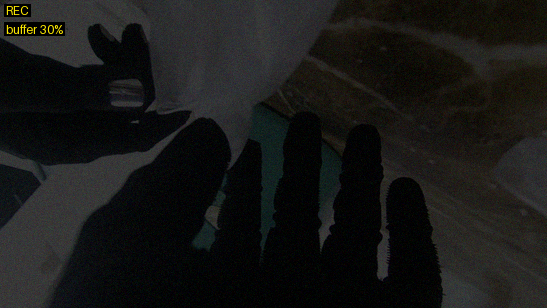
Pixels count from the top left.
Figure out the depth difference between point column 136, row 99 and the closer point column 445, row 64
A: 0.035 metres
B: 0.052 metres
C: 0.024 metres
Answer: B
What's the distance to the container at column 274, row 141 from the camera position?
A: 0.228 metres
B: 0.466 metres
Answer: A
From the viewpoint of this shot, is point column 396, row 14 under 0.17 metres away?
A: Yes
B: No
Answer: A
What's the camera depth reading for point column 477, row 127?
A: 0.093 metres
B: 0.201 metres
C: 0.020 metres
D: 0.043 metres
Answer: A
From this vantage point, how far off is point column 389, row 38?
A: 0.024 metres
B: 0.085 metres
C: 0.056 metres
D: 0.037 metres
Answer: B
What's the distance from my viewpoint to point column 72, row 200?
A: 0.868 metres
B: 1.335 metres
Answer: A
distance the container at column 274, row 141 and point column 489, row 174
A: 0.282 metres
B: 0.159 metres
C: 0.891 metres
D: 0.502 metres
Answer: B
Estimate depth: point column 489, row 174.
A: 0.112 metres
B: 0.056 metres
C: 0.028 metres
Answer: A
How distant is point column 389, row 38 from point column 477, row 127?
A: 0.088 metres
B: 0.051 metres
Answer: B
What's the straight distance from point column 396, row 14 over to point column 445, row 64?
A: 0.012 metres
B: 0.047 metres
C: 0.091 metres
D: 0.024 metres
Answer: D
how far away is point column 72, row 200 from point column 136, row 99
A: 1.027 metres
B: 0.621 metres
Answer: A
